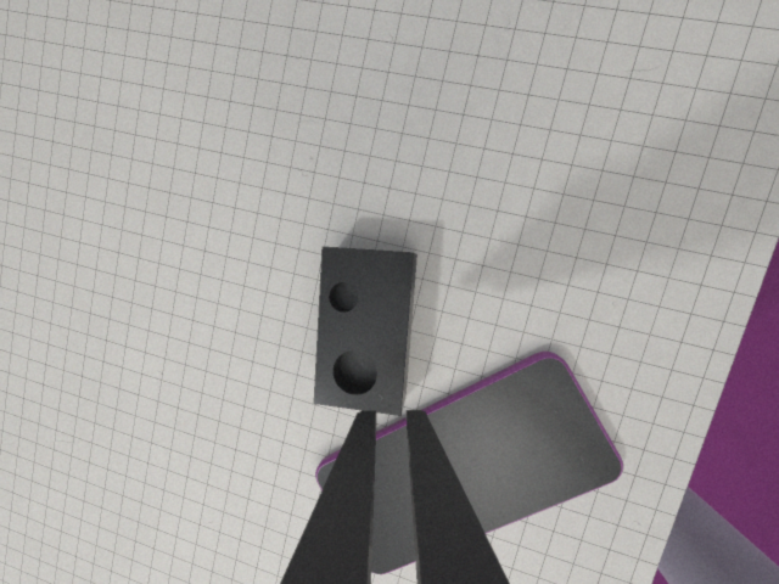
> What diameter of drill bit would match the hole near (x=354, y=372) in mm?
approx. 24 mm
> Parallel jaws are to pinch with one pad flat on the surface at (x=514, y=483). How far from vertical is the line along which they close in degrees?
approx. 0°
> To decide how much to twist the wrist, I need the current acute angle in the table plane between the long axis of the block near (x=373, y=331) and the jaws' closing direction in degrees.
approx. 85°
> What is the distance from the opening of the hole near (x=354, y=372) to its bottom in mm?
approx. 13 mm
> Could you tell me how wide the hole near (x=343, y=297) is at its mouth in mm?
approx. 15 mm
